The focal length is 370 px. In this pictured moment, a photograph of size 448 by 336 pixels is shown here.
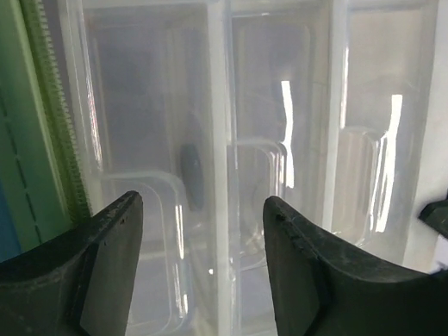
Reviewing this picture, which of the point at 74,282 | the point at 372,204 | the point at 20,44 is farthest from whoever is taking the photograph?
the point at 372,204

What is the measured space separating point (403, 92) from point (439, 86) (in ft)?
0.062

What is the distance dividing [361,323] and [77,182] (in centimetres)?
9.1

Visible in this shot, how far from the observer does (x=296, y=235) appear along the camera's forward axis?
98 mm

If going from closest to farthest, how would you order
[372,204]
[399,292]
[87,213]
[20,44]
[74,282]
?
1. [399,292]
2. [74,282]
3. [20,44]
4. [87,213]
5. [372,204]

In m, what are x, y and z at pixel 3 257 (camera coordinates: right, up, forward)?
(-0.070, -0.028, 0.116)

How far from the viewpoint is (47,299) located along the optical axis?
61 mm

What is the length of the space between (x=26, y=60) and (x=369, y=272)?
98mm

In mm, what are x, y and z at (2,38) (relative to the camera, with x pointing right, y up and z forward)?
(-58, 34, 94)

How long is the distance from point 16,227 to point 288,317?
86mm

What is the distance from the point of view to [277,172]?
250mm

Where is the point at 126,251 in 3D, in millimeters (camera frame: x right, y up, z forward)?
(-32, -27, 121)

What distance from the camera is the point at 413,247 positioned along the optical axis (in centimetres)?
25.9

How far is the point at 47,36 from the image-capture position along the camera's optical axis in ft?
0.330

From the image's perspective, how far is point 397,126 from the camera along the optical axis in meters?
0.237

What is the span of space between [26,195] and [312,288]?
0.086m

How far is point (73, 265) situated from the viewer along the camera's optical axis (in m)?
0.075

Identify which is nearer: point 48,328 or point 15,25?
point 48,328

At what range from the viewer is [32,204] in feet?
0.365

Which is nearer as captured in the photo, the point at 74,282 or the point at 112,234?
the point at 74,282

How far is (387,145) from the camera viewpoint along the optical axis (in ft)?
0.792

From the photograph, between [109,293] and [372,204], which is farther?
[372,204]

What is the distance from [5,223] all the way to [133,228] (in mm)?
41
